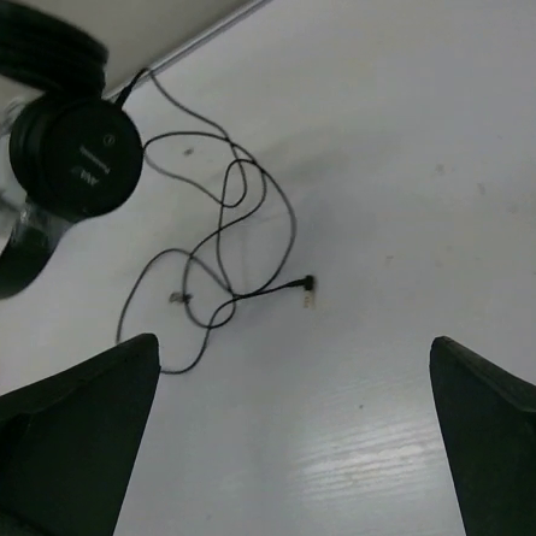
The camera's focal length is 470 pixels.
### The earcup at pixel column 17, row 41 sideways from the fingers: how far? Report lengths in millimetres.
Roughly 146 mm to the left for the earcup at pixel column 17, row 41.

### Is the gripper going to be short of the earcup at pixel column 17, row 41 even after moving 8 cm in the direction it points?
yes

